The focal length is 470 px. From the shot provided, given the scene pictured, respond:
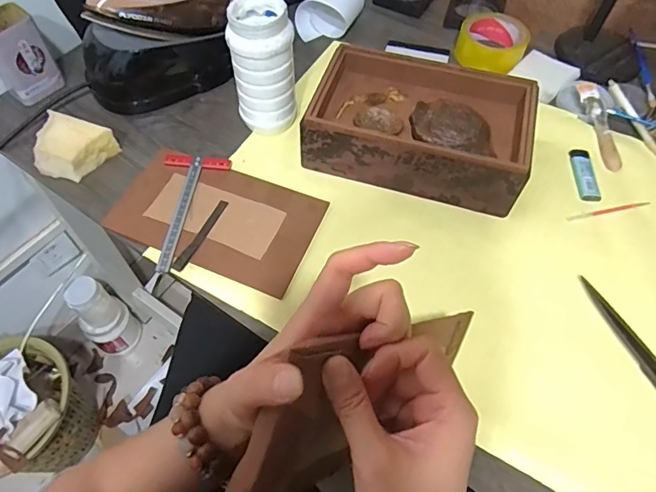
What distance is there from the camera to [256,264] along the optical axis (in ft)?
1.75

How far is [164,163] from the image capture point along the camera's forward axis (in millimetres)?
592

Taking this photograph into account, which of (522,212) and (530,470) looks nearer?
(530,470)

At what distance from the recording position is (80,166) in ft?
1.89

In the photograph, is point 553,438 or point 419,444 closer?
point 419,444

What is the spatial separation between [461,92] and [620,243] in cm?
25.7

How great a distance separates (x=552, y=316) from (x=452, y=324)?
0.592 feet

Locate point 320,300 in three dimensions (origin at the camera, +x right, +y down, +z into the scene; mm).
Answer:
(-5, 32, 278)

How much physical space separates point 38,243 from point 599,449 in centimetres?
95.4

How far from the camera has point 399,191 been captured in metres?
0.59

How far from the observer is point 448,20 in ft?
2.52

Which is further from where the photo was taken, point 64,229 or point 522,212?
point 64,229

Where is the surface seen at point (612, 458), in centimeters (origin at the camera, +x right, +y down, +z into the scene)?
(25.3, 18.9, 44.8)

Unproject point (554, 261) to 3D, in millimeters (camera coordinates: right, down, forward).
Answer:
(253, 16, 546)

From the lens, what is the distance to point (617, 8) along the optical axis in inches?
27.54

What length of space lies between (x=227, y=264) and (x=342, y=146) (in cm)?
19.3

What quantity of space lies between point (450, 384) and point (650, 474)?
299 mm

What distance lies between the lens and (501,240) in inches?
22.22

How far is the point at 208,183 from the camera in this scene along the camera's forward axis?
58.7 centimetres

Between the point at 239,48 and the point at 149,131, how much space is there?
0.716 ft

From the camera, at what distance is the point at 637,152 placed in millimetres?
626

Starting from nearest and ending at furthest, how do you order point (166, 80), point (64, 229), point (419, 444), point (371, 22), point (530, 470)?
1. point (419, 444)
2. point (530, 470)
3. point (166, 80)
4. point (371, 22)
5. point (64, 229)

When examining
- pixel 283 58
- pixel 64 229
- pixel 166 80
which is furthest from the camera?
pixel 64 229
